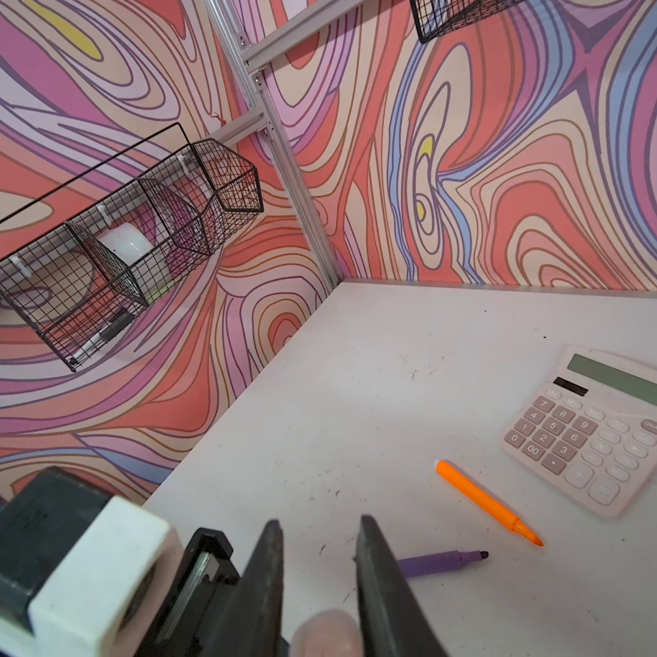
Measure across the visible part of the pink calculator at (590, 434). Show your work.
Real span ≈ 15.0 cm
Endpoints: (555, 486), (639, 363)
Span in the image = √((639 − 555)² + (486 − 363)²) = 149 px
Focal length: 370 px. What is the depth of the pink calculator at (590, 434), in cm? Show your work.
Depth = focal length × real span ÷ span in the image = 370 × 15.0 ÷ 149 = 37.2 cm
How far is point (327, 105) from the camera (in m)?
0.671
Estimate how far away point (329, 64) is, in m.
0.620
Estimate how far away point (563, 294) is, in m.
0.552
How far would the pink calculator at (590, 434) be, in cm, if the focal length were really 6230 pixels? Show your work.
Depth = focal length × real span ÷ span in the image = 6230 × 15.0 ÷ 149 = 627.2 cm
